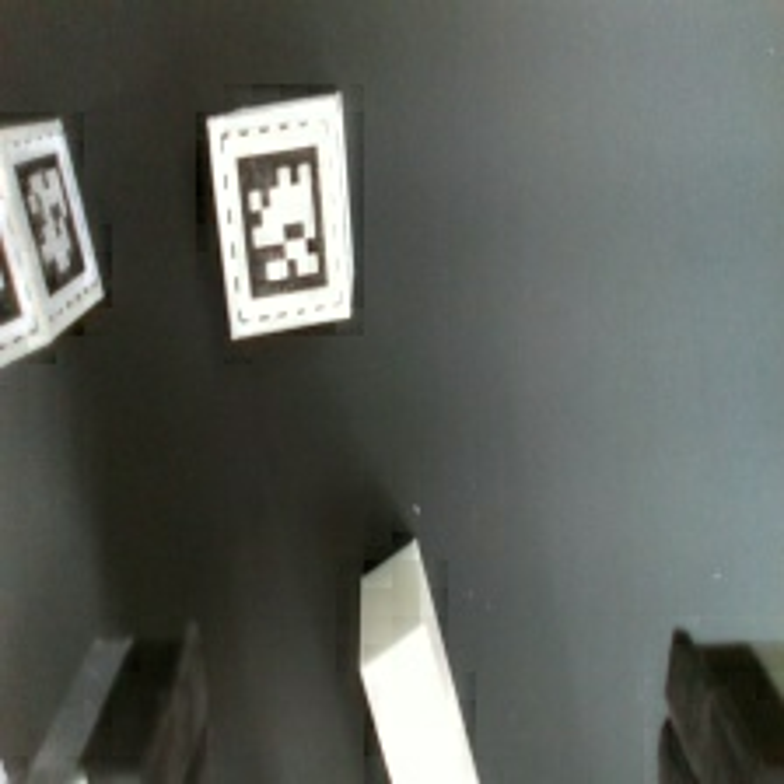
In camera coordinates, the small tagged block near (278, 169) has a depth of 135 mm.
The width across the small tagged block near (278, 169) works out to 32 mm.
